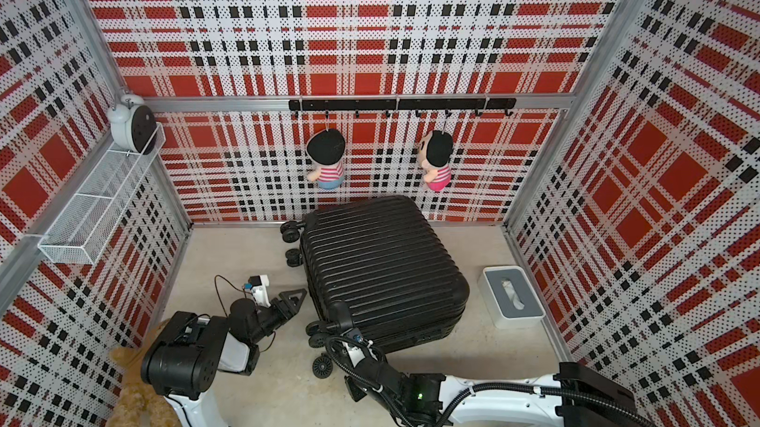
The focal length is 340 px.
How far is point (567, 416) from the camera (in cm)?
42.8
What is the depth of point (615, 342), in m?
0.82
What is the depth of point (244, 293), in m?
0.86
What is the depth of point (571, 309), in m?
0.97
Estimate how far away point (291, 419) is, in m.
0.83
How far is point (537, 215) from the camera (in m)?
1.13
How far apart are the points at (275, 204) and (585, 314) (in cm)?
100.6
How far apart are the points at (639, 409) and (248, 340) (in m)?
0.88
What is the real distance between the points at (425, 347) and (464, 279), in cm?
21.6
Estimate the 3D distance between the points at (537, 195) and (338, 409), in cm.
92.5
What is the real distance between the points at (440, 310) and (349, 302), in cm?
20.9
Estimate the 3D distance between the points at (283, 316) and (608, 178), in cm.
86.6
